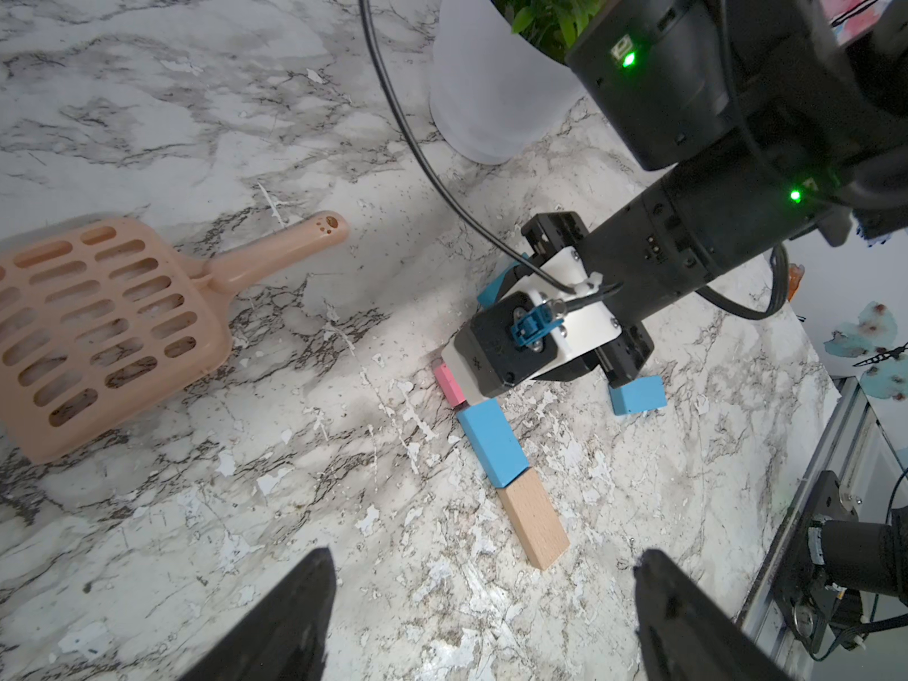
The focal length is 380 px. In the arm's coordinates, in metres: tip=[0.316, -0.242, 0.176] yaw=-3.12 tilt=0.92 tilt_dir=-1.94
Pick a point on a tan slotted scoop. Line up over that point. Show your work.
Tan slotted scoop: pixel (86, 327)
Going straight down, the gripper lands at: (360, 525)
Error right in the image ≈ -0.141 m
Error up in the image ≈ 0.086 m
Image right, in the arm's axes = (cos(yaw), sin(yaw)) = (cos(-3.12), sin(-3.12)) = (-1.000, -0.022)
Image up, in the arm's axes = (-sin(yaw), cos(yaw)) = (0.022, -1.000)
Move = error right * image right + error up * image up = -0.141 * (-1.000, -0.022) + 0.086 * (0.022, -1.000) = (0.143, -0.083) m
New position = tip + move = (0.316, -0.242) + (0.143, -0.083) = (0.459, -0.325) m
Length of the move = sqrt(0.143^2 + (-0.083)^2) = 0.165 m
Lined up to begin with (within 0.02 m)? 0.165 >= 0.02, so no
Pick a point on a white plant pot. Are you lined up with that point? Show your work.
White plant pot: pixel (502, 93)
Going straight down, the gripper lands at: (360, 525)
Error right in the image ≈ 0.053 m
Error up in the image ≈ 0.267 m
Image right, in the arm's axes = (cos(yaw), sin(yaw)) = (cos(-3.12), sin(-3.12)) = (-1.000, -0.022)
Image up, in the arm's axes = (-sin(yaw), cos(yaw)) = (0.022, -1.000)
Move = error right * image right + error up * image up = 0.053 * (-1.000, -0.022) + 0.267 * (0.022, -1.000) = (-0.047, -0.268) m
New position = tip + move = (0.316, -0.242) + (-0.047, -0.268) = (0.269, -0.510) m
Length of the move = sqrt((-0.047)^2 + (-0.268)^2) = 0.272 m
Lined up (within 0.02 m)? 0.272 >= 0.02, so no
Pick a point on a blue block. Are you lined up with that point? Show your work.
Blue block: pixel (495, 443)
Going straight down, the gripper lands at: (360, 525)
Error right in the image ≈ 0.084 m
Error up in the image ≈ 0.049 m
Image right, in the arm's axes = (cos(yaw), sin(yaw)) = (cos(-3.12), sin(-3.12)) = (-1.000, -0.022)
Image up, in the arm's axes = (-sin(yaw), cos(yaw)) = (0.022, -1.000)
Move = error right * image right + error up * image up = 0.084 * (-1.000, -0.022) + 0.049 * (0.022, -1.000) = (-0.083, -0.051) m
New position = tip + move = (0.316, -0.242) + (-0.083, -0.051) = (0.233, -0.293) m
Length of the move = sqrt((-0.083)^2 + (-0.051)^2) = 0.097 m
Lined up (within 0.02 m)? 0.097 >= 0.02, so no
